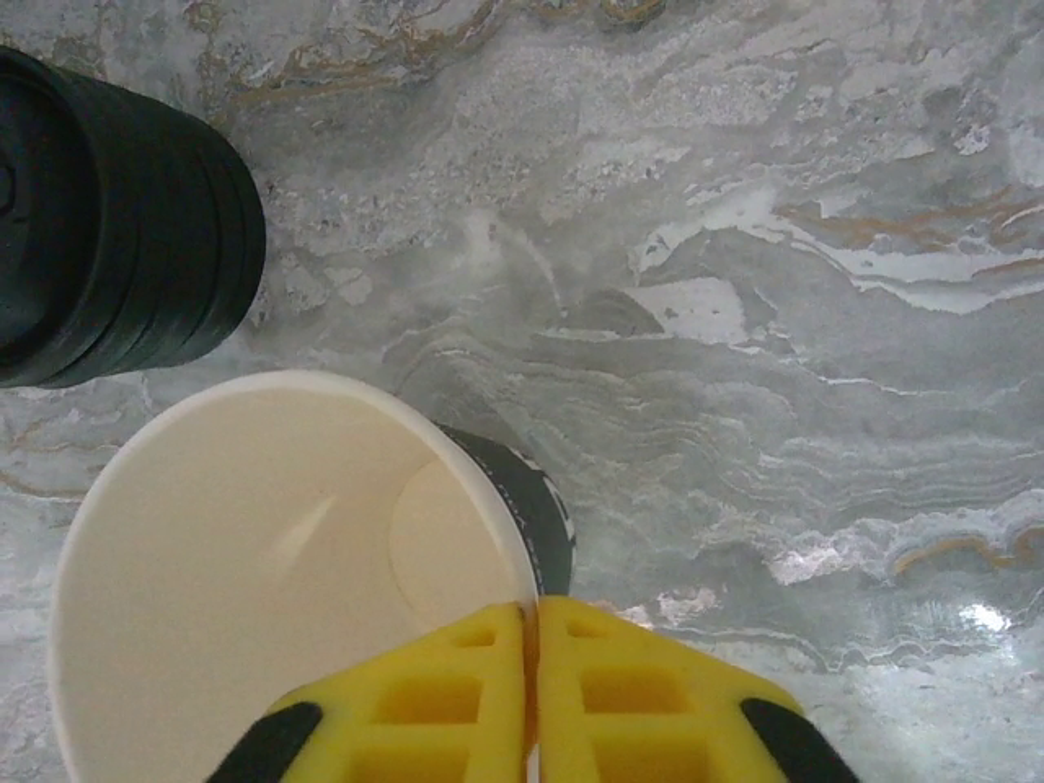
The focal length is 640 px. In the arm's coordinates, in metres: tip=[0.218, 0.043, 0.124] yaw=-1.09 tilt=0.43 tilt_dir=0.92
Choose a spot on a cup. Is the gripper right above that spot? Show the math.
Cup: pixel (291, 526)
Going straight down, the gripper lands at: (595, 484)
Gap right in the picture ≈ -0.065 m
Gap up in the picture ≈ 0.002 m
Picture right, in the arm's axes = (cos(yaw), sin(yaw)) = (cos(-1.09), sin(-1.09)) = (0.462, -0.887)
Picture up, in the arm's axes = (-sin(yaw), cos(yaw)) = (0.887, 0.462)
Move = gap right × picture right + gap up × picture up = -0.065 × (0.462, -0.887) + 0.002 × (0.887, 0.462) = (-0.028, 0.059) m
Target = tip + move = (0.218, 0.043) + (-0.028, 0.059) = (0.190, 0.102) m
Distance to move = √((-0.028)² + 0.059²) = 0.065 m
Lined up (within 0.02 m)? 0.065 ≥ 0.02, so no
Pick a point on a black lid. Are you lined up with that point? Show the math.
Black lid: pixel (49, 188)
Going straight down, the gripper lands at: (595, 484)
Gap right in the picture ≈ -0.126 m
Gap up in the picture ≈ 0.084 m
Picture right, in the arm's axes = (cos(yaw), sin(yaw)) = (cos(-1.09), sin(-1.09)) = (0.462, -0.887)
Picture up, in the arm's axes = (-sin(yaw), cos(yaw)) = (0.887, 0.462)
Move = gap right × picture right + gap up × picture up = -0.126 × (0.462, -0.887) + 0.084 × (0.887, 0.462) = (0.016, 0.151) m
Target = tip + move = (0.218, 0.043) + (0.016, 0.151) = (0.234, 0.194) m
Distance to move = √(0.016² + 0.151²) = 0.152 m
Lined up (within 0.02 m)? 0.152 ≥ 0.02, so no
